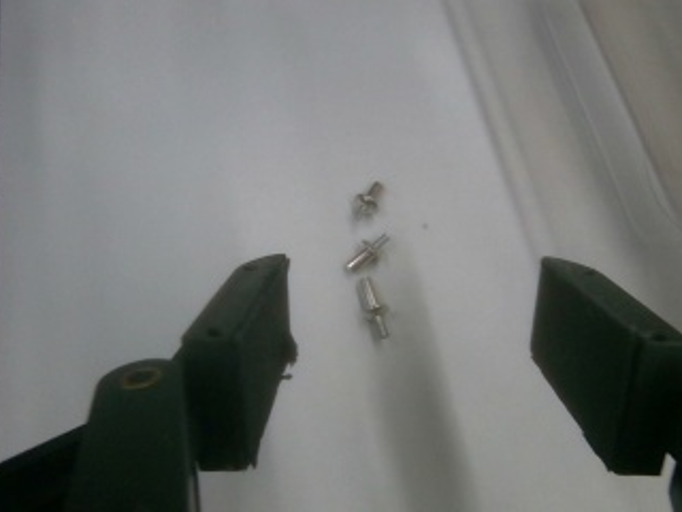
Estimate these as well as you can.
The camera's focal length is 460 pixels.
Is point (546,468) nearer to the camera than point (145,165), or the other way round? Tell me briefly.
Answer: Point (546,468) is closer.
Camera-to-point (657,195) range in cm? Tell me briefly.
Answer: It's roughly 16.5 centimetres from the lens.
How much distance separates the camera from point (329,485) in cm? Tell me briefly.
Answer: Looks like 13.7 centimetres.
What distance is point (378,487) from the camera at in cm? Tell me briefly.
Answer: Looks like 13.7 centimetres.
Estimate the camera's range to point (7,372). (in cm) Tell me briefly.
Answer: It's about 14.8 centimetres away.
